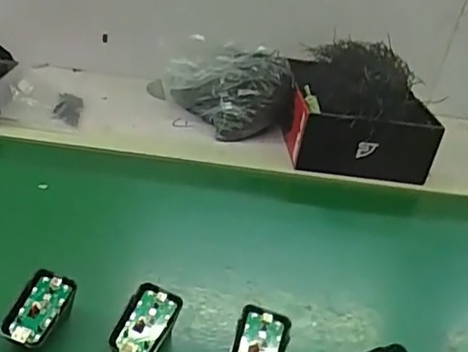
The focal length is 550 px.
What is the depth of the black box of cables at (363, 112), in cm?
76.8
